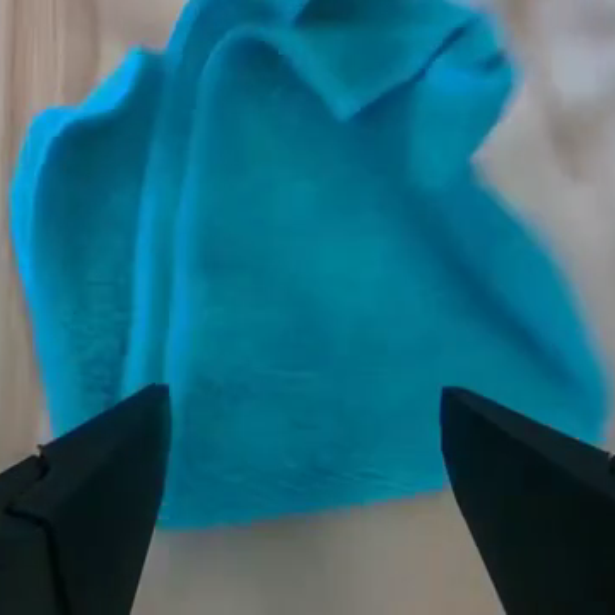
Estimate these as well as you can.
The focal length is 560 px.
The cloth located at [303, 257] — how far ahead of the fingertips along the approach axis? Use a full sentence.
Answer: The cloth located at [303, 257] lies ahead of the gripper tips, along the gripper axis, by 0.061 m.
